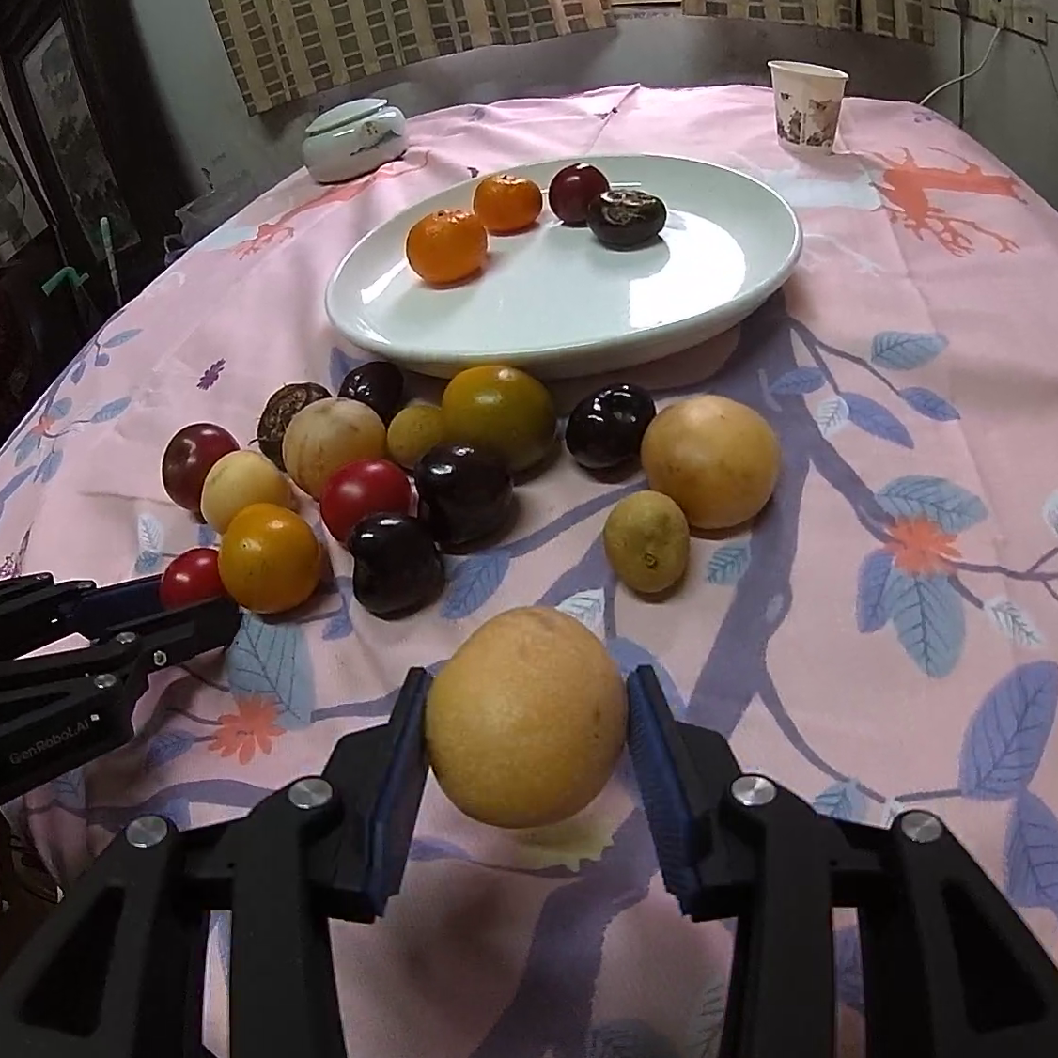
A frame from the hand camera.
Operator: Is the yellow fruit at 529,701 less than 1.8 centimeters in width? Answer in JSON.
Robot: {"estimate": false}
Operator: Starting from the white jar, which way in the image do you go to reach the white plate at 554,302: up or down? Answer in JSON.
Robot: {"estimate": "down"}
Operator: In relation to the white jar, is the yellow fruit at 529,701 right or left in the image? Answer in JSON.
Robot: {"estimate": "right"}
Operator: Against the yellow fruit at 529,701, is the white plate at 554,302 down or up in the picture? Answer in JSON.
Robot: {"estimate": "up"}
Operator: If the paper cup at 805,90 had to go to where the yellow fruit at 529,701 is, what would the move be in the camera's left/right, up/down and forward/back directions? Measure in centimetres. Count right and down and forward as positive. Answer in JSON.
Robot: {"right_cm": -22.7, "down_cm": 40.2, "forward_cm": -23.4}
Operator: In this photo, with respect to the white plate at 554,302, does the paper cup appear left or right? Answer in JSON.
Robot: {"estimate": "right"}
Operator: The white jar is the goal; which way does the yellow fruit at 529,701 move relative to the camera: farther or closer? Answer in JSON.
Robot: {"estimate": "farther"}
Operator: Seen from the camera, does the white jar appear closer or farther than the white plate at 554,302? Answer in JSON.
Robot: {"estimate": "farther"}
